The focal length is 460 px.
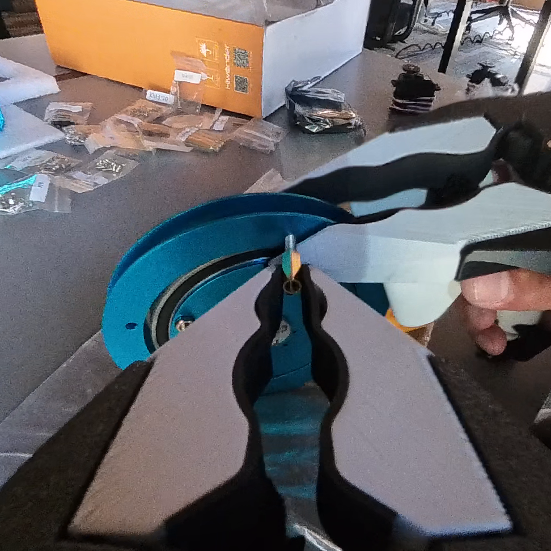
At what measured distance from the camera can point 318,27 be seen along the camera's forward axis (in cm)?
56.1

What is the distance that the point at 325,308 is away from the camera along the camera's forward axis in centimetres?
11.3

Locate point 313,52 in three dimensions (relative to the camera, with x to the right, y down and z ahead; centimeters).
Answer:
(4.9, -26.2, 56.8)

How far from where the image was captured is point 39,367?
24.6 cm

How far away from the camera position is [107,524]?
6.3 centimetres

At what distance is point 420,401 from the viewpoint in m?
0.082

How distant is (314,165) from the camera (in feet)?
1.439

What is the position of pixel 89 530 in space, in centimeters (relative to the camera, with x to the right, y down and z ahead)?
(-2.6, 3.6, 6.2)

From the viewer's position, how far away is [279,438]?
219 millimetres

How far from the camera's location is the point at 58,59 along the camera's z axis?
1.919 ft

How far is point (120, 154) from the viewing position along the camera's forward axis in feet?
1.397

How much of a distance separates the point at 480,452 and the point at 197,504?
46 mm

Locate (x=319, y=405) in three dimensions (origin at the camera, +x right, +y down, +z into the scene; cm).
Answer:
(2.4, 7.0, 23.4)
